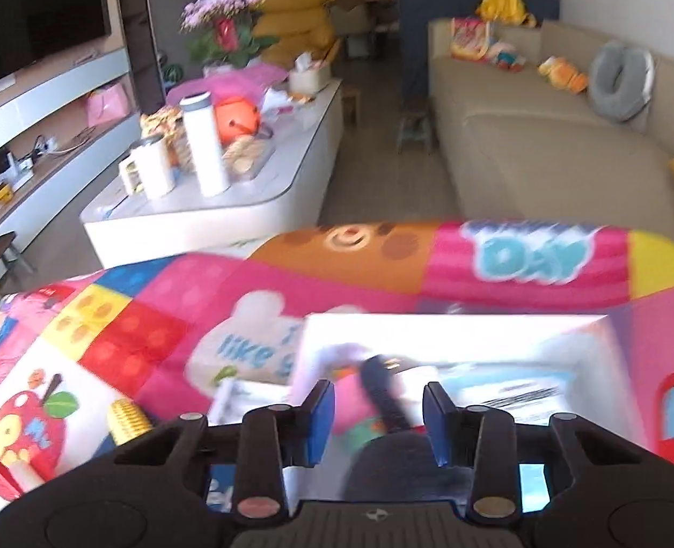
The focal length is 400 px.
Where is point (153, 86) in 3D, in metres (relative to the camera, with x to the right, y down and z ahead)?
(-1.485, -1.490, 2.694)

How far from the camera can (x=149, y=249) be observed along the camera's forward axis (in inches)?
34.28

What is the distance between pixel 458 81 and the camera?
4.503ft

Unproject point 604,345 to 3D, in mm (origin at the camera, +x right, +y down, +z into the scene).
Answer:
(161, 42, 201)

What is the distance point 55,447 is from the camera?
260 millimetres

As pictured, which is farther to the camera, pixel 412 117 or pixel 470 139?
pixel 412 117

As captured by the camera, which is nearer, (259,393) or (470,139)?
(259,393)

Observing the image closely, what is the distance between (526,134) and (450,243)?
72.6 cm

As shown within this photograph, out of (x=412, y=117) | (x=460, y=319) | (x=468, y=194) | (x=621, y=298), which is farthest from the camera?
(x=412, y=117)

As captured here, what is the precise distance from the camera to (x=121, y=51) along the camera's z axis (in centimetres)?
218.8

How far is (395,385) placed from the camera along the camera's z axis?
236 mm

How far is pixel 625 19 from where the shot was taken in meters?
1.153

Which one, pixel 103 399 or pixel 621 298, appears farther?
pixel 103 399

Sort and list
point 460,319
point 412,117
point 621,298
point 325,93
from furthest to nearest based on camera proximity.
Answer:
point 412,117
point 325,93
point 621,298
point 460,319

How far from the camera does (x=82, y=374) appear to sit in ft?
1.052

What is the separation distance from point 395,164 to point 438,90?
0.451 metres

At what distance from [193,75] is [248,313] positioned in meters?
3.507

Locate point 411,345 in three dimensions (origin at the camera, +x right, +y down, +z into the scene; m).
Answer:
(0.047, 0.045, 0.246)

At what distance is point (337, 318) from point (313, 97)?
1289mm

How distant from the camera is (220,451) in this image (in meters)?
0.079

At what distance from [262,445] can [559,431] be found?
0.201 ft

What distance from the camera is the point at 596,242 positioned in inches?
11.76

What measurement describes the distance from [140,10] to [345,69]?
1926 mm
